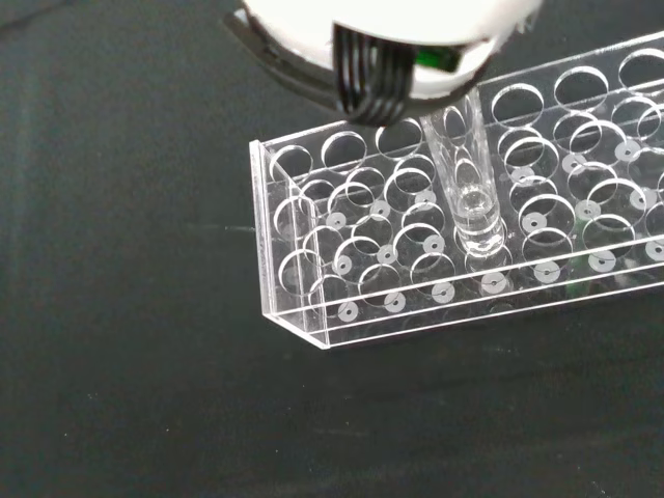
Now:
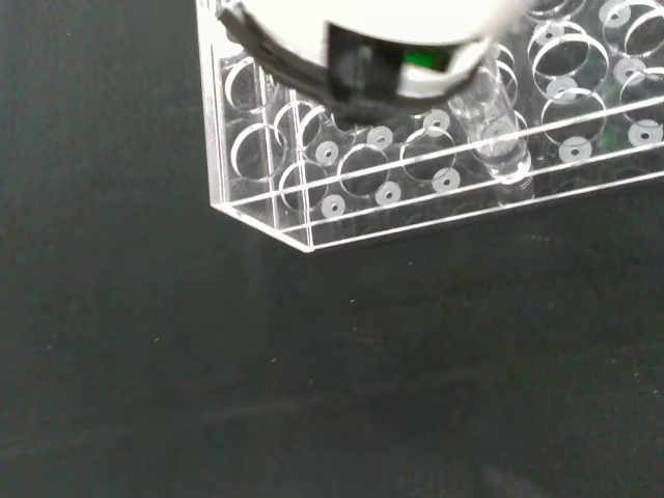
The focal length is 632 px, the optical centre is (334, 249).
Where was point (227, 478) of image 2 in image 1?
out of view
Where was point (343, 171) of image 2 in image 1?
[354, 282]
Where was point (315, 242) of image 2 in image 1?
[331, 341]
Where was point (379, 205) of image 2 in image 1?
[385, 313]
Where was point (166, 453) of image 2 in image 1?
out of view
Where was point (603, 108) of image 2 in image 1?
[568, 239]
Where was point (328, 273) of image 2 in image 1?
[340, 371]
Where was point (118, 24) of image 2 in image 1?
[148, 146]
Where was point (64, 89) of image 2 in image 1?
[95, 201]
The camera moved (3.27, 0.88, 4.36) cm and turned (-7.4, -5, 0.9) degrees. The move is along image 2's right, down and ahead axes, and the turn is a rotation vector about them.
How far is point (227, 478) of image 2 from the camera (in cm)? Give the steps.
Same point in image 1: out of view, so can't triangulate
Depth by eye ≈ 26.2 cm
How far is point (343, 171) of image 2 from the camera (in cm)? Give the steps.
Same point in image 1: (354, 282)
Lens distortion: small
Corrected for the turn = (354, 282) rotated by (7.4, 5, -0.9) degrees = (410, 199)
Shift in x = 410 − 343 = 67 px
Pixels from centre = 410 − 334 = 76 px
Depth = (focal length × move right − pixels from centre × move ahead) / shift = (632 × 3.27 − 76 × 4.36) / 67 = (2066.64 − 331.36) / 67 = 1735.28 / 67 = 25.9 cm
